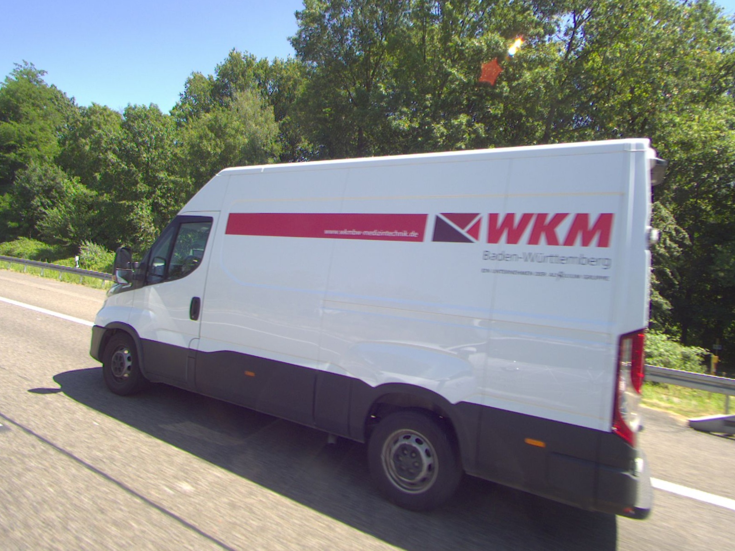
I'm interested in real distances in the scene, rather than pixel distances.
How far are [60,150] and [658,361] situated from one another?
76.5 m

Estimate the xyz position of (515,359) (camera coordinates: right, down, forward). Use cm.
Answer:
(95, 52, 294)

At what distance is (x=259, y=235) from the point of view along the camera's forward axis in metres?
4.01

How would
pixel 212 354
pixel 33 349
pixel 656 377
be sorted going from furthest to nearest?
pixel 33 349 → pixel 212 354 → pixel 656 377

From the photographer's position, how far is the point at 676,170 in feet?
8.97

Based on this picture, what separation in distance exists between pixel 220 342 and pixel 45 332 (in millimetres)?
5727

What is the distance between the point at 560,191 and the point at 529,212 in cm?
23

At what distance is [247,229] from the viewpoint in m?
4.39

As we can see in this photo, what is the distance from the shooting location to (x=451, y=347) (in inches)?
124

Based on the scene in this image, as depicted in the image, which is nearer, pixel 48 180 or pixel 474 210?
pixel 474 210

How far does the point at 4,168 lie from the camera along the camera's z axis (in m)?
57.2

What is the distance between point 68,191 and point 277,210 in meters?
62.8

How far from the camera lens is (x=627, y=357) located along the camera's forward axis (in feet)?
8.60

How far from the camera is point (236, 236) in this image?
169 inches

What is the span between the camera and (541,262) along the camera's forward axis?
296 cm

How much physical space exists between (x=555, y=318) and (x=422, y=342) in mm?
891

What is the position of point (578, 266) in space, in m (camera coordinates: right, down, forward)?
(1.31, -0.06, 2.85)

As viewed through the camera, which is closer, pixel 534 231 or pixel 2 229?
pixel 534 231

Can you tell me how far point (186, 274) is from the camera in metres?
4.35

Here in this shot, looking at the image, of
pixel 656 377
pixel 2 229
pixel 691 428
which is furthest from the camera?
pixel 2 229

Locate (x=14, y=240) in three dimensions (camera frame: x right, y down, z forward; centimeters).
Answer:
(-4378, -414, 5540)

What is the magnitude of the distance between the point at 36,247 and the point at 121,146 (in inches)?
718

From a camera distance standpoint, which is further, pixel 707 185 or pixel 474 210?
pixel 474 210
